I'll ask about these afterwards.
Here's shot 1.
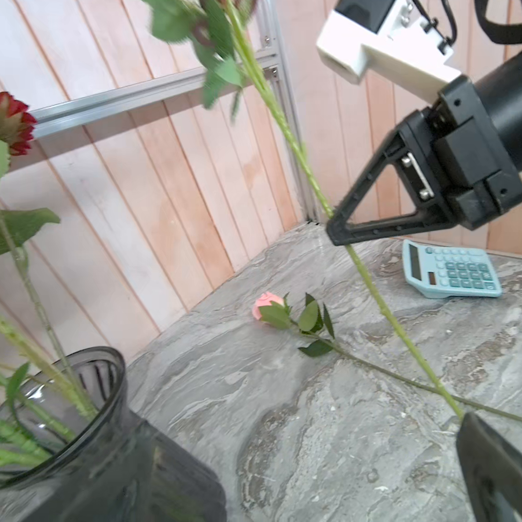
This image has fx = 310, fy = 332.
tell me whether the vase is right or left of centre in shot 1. left
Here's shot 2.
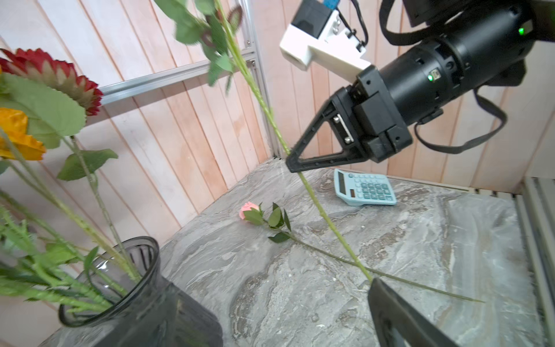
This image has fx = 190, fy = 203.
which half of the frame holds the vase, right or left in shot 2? left
